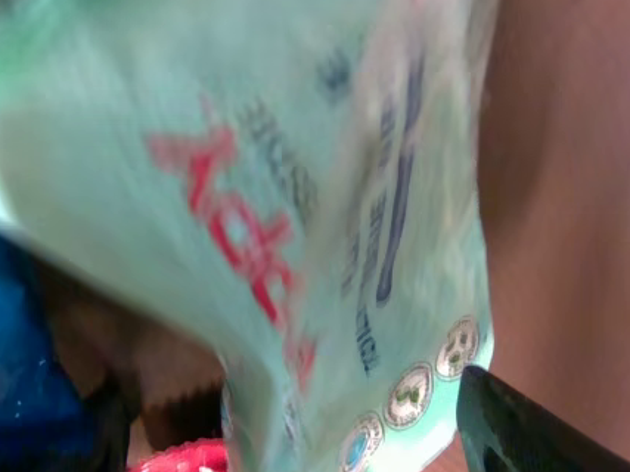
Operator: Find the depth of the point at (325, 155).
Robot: around 8.3 centimeters
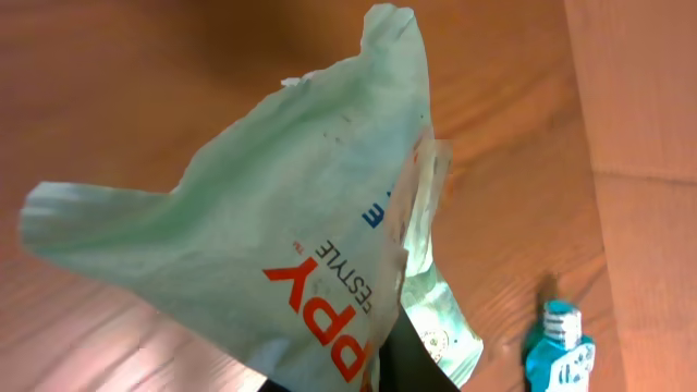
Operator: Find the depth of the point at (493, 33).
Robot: around 28.7 centimeters
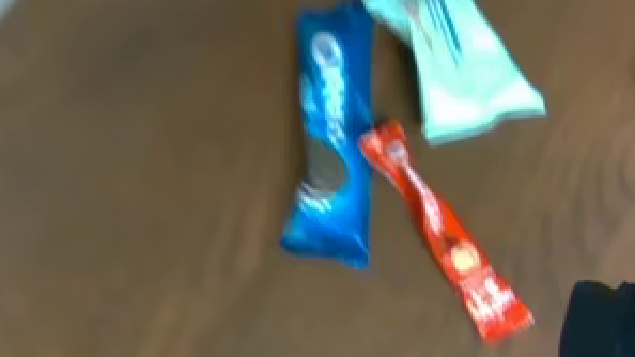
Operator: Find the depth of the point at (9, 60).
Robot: around 60.4 centimeters
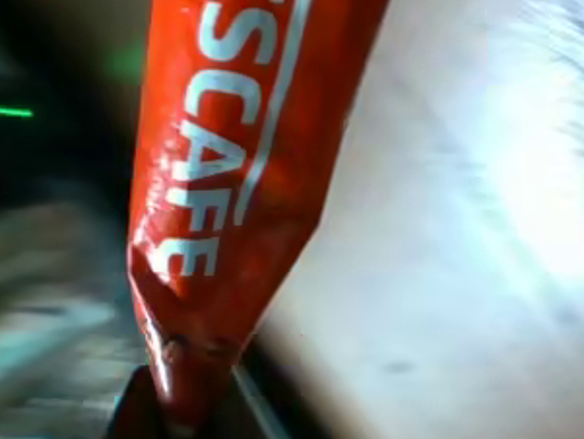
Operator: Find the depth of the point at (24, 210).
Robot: around 26.5 centimeters
